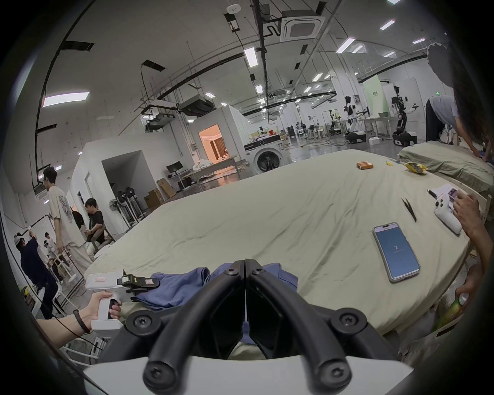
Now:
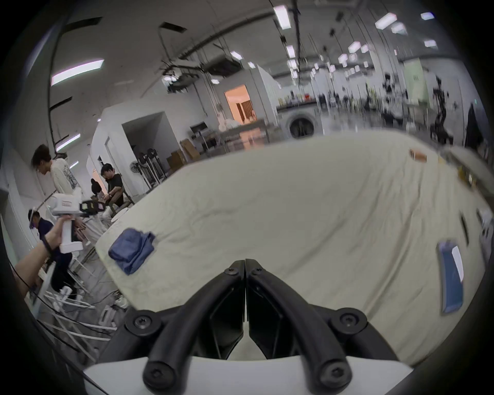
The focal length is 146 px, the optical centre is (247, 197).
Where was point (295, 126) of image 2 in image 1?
[263, 161]
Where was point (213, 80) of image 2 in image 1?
[188, 120]
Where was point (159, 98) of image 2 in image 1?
[137, 136]
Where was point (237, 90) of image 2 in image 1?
[210, 129]
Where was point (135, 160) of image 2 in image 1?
[114, 199]
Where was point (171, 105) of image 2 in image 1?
[149, 145]
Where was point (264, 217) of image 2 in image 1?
[226, 237]
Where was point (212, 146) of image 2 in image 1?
[188, 185]
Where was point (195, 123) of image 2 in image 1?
[171, 163]
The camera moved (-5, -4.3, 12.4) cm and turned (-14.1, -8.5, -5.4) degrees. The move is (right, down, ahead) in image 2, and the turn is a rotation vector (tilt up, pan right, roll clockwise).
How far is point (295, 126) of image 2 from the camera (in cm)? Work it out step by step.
Match in image 1: (263, 161)
Lens distortion: too large to triangulate
Depth by eye ≈ 189.1 cm
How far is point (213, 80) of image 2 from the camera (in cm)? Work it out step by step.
Match in image 1: (188, 120)
Lens distortion: too large to triangulate
Depth by eye ≈ 554.5 cm
